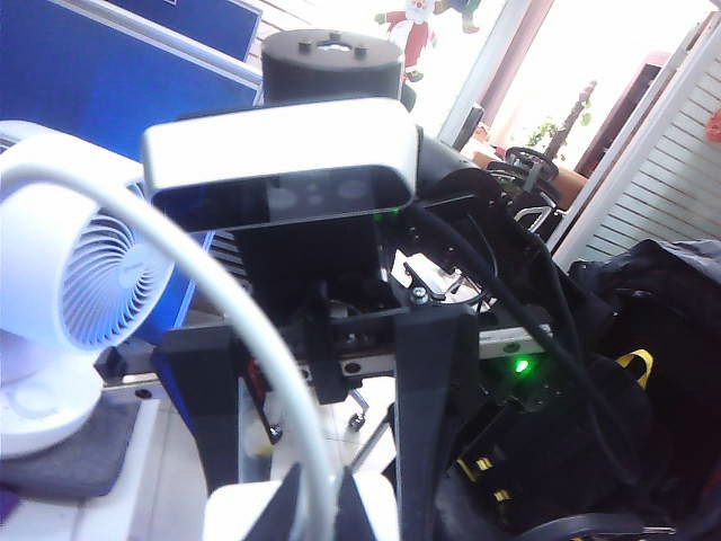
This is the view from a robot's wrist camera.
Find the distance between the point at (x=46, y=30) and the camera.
24.8 inches.
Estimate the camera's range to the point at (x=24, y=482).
20.3 inches.
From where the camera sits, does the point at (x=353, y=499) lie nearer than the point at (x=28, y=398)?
Yes.
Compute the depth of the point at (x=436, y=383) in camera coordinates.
6.8 inches.
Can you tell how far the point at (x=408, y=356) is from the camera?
6.9 inches.
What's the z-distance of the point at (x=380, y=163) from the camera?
5.1 inches.
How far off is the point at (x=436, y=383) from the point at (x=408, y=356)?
0.5 inches.
